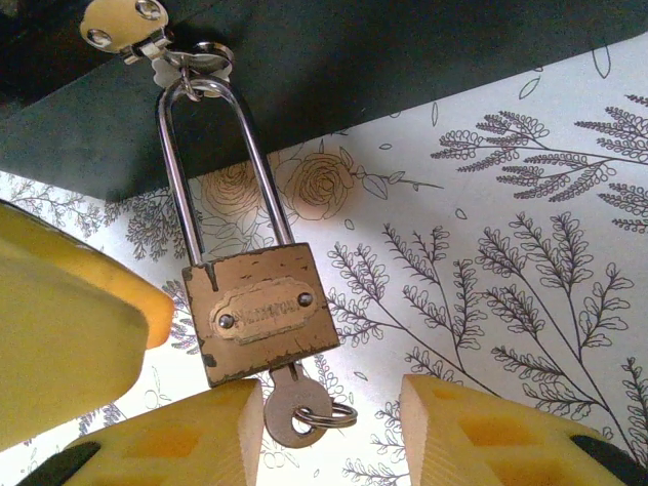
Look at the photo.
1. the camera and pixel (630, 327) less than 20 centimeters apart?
Yes.
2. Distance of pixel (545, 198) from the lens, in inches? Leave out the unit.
4.5
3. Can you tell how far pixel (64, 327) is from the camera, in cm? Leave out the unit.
7.0
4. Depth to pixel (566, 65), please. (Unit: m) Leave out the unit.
0.117
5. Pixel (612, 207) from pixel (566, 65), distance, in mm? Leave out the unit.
45
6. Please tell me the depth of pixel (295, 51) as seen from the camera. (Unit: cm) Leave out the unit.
10.6
